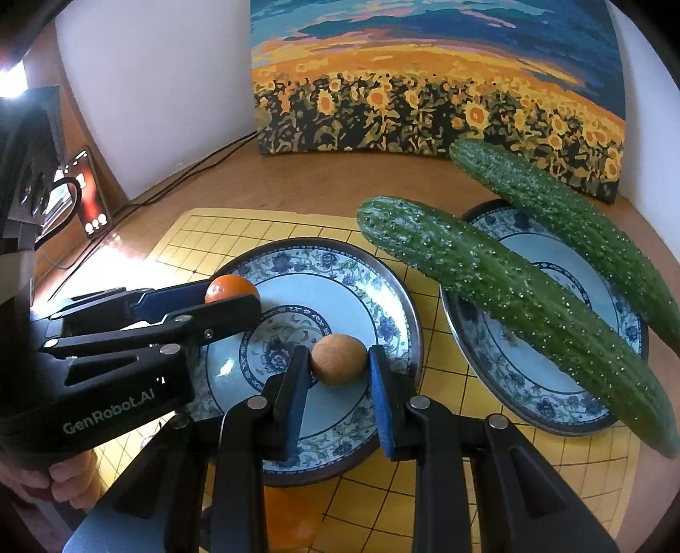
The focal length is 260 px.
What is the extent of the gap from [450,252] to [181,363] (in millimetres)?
112

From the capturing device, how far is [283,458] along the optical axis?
65mm

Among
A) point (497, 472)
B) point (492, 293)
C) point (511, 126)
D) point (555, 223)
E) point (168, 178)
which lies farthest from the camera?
point (168, 178)

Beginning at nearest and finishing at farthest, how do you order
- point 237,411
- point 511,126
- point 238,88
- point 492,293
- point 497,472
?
point 497,472
point 237,411
point 492,293
point 511,126
point 238,88

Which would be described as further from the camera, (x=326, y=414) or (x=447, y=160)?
(x=447, y=160)

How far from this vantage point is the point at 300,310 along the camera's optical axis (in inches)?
6.16

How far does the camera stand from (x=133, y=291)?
0.379 ft

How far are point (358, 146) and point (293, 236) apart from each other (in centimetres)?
15.7

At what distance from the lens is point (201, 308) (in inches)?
4.34

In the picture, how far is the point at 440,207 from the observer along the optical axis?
0.673 ft

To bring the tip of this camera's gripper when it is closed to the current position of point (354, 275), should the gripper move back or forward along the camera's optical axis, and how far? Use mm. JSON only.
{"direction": "forward", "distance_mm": 32}

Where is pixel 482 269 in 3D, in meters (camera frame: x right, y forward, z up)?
(0.060, 0.100, 0.007)

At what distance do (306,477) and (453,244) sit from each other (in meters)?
0.122

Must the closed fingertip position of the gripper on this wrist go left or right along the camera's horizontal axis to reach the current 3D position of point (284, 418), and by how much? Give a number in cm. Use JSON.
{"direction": "left", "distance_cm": 1.9}

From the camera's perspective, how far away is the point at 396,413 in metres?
0.076

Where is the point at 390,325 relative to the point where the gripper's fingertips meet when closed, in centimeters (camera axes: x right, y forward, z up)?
(2.6, 0.8, 1.5)

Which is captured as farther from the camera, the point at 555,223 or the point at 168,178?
the point at 168,178

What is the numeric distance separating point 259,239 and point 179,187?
25.0cm

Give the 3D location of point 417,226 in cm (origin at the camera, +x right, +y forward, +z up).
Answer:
(3.6, 11.7, 2.8)

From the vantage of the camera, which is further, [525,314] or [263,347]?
[263,347]

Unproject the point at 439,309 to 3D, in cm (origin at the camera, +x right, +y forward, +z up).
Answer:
(5.9, 14.7, -1.4)

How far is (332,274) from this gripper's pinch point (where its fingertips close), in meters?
0.058

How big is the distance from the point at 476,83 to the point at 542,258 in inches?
7.85

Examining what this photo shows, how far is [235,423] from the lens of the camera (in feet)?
0.220

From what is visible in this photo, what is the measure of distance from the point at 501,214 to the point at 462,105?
14.6cm

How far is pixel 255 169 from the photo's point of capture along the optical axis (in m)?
0.303

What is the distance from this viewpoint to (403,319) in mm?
133
